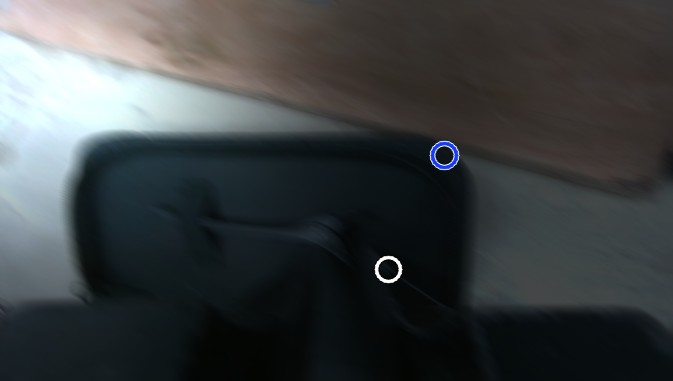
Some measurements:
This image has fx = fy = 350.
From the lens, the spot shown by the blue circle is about 0.14 m away.
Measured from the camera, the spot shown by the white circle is 0.11 m away.
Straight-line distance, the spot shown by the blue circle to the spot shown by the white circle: 0.06 m.
